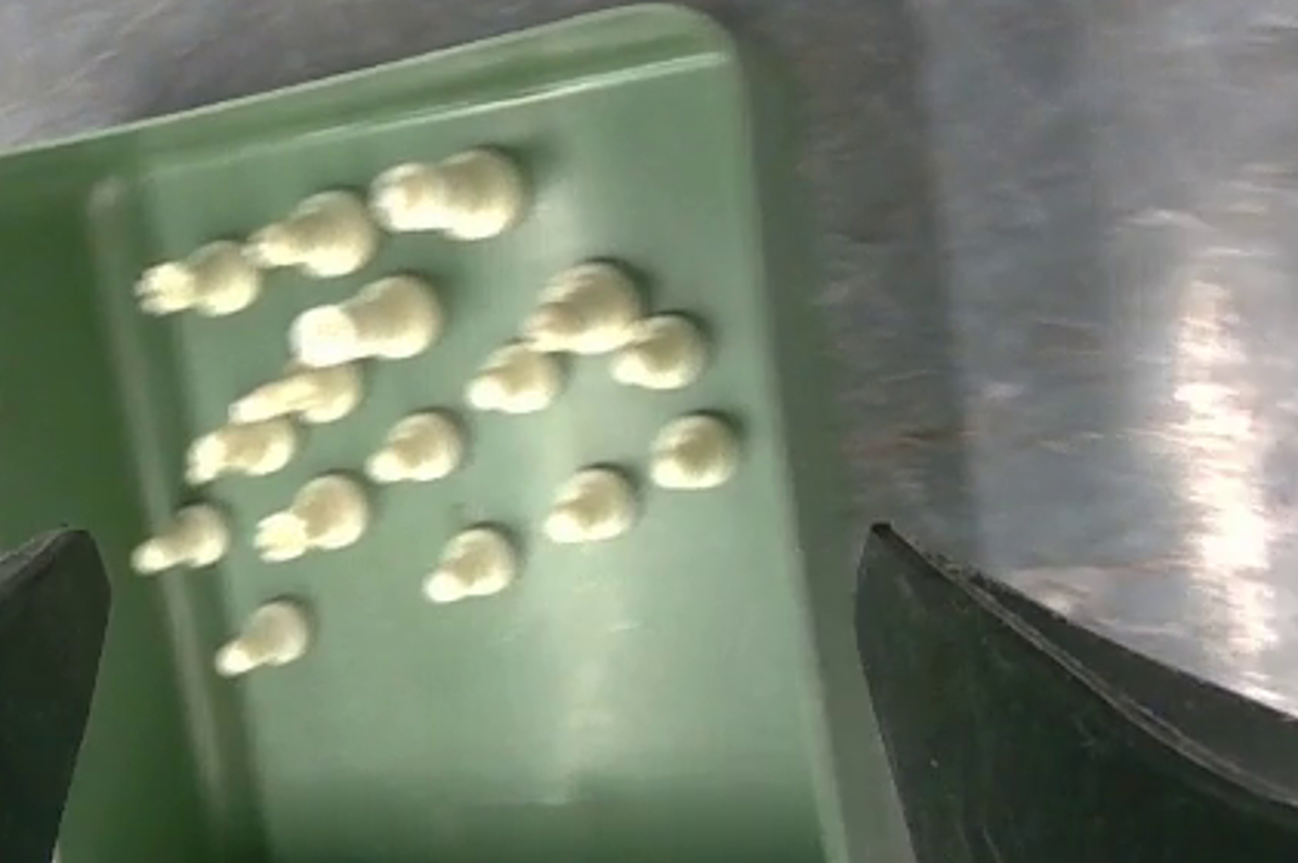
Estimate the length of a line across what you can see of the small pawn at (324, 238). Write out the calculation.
Real size ≈ 2.4 cm
Edges: (280, 267), (366, 212)
Size in pixels = √((366 - 280)² + (267 - 212)²) = 102 px
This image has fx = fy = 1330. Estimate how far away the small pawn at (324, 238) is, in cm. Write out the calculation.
Distance from the camera = focal length · real size / size in pixels = 1330 · 2.4 / 102 = 31.3 cm
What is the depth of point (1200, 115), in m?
0.243
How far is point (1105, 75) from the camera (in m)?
0.248
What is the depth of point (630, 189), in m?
0.288
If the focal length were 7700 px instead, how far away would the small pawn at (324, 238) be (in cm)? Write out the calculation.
Distance from the camera = focal length · real size / size in pixels = 7700 · 2.4 / 102 = 181.2 cm
